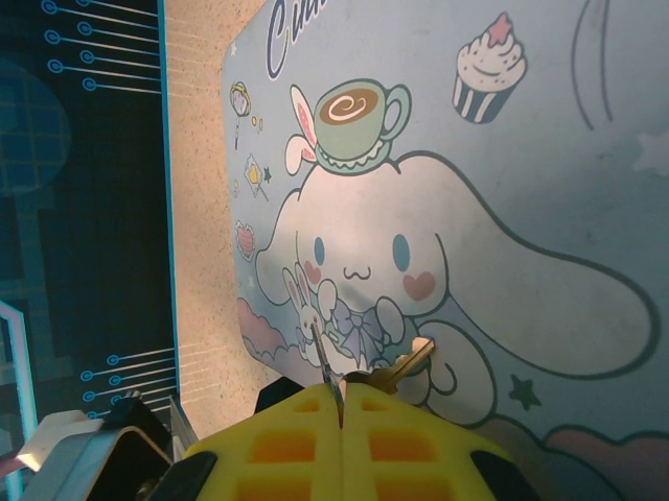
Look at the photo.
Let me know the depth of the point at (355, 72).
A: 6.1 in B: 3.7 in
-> B
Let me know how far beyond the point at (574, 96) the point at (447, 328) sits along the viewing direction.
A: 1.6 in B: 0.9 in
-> B
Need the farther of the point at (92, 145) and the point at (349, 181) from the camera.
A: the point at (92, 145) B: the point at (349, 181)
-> A
